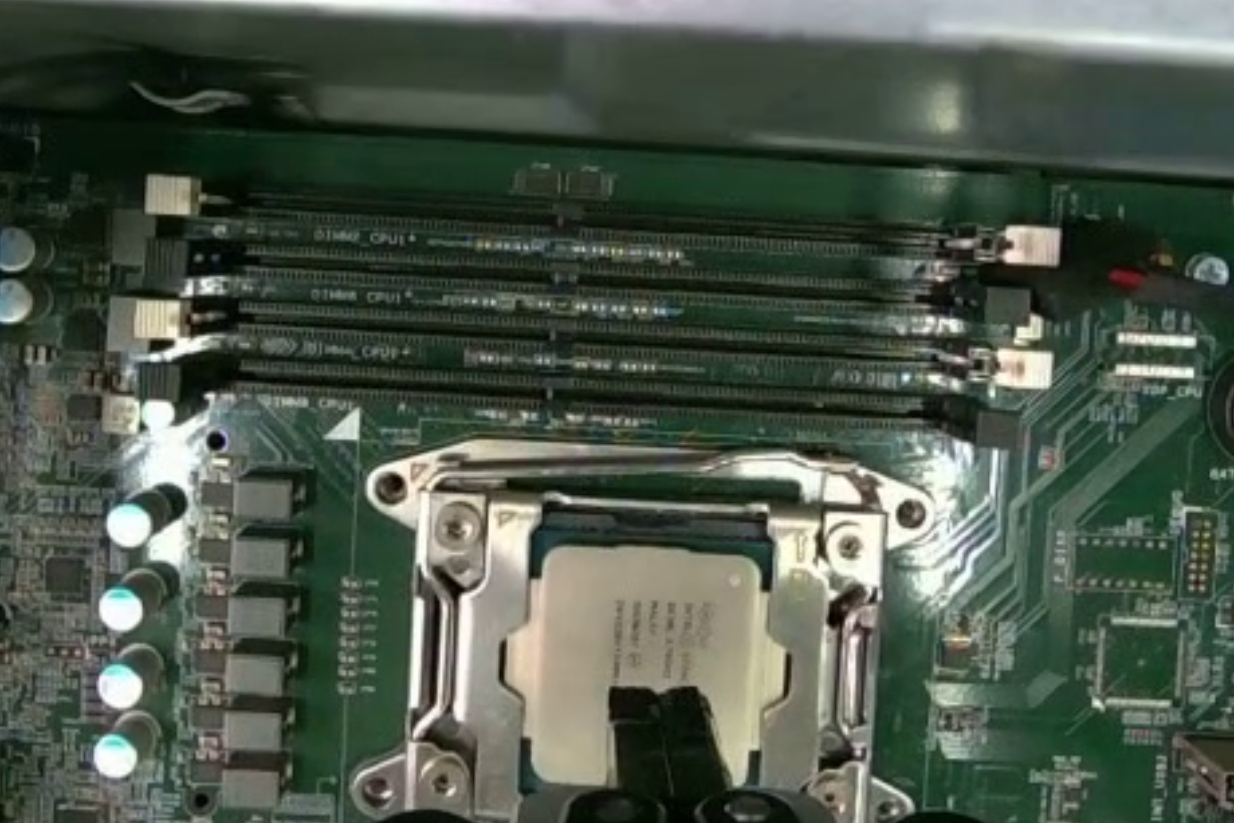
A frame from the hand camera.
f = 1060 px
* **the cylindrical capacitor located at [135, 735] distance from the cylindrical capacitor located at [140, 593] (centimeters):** 2.6
